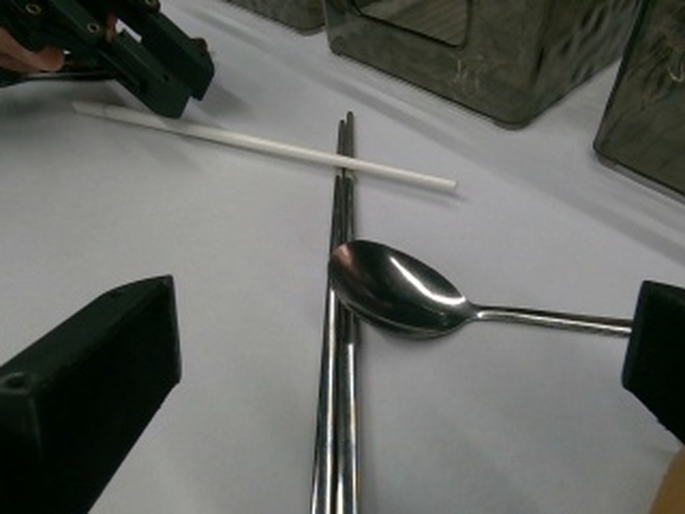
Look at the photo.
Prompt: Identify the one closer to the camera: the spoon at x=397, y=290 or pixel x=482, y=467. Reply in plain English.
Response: Pixel x=482, y=467 is nearer.

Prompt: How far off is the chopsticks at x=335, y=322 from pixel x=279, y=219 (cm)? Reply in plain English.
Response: Estimated: 6 cm.

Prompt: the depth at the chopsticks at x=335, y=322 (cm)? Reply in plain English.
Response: Its depth is about 16 cm.

